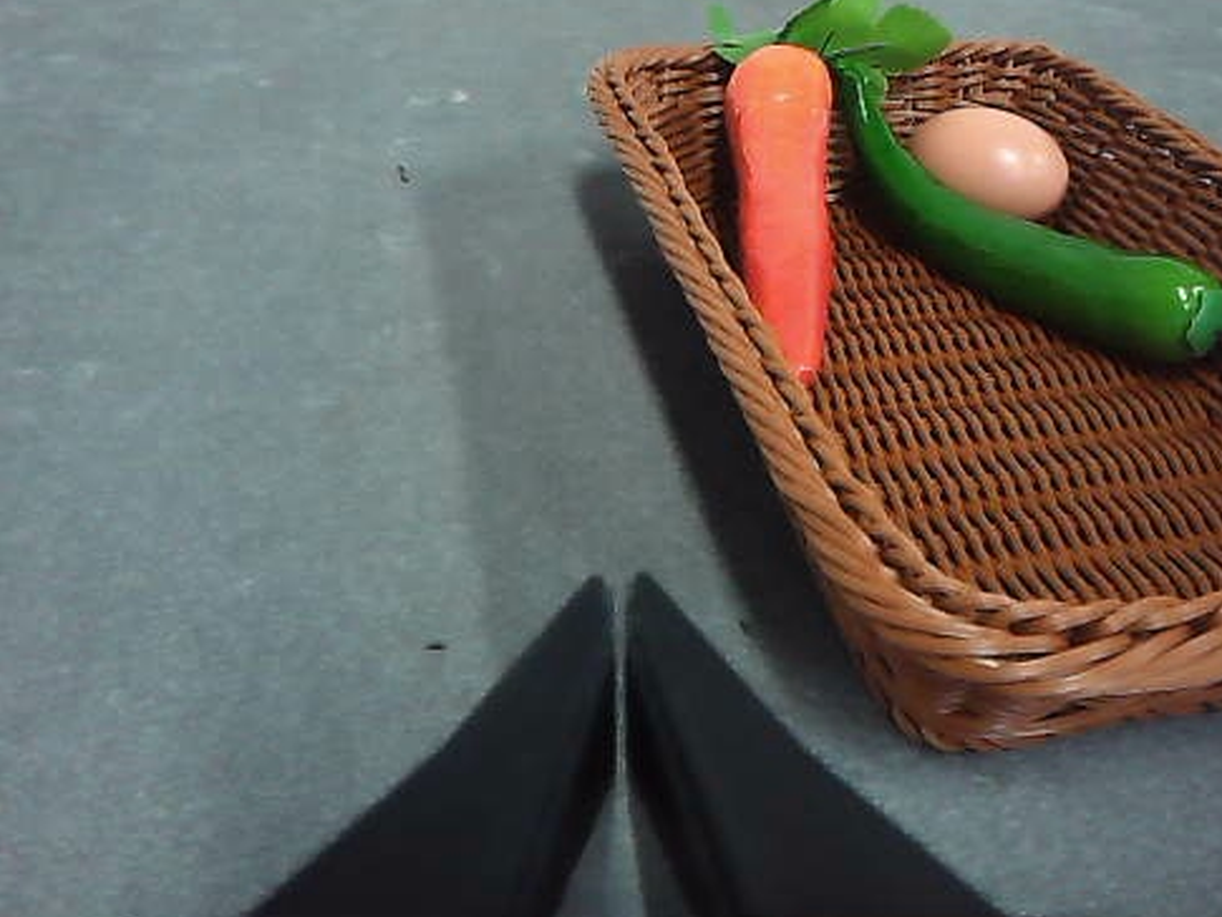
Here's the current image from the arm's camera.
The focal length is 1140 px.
Prompt: If this photo were flipped vertically, top to bottom, would the carrot be on the right or left side of the egg at (991, 154)?
Response: left

Prompt: Looking from the camera, where would a wedge on the carrot stop it from drifting sideways into the egg at (991, 154), right or left?
Response: right

Prompt: Nudging the brown wicker basket at (1064, 537) so it sits nearer the image's vertical centre line means moving it which way, right or left?
Response: left

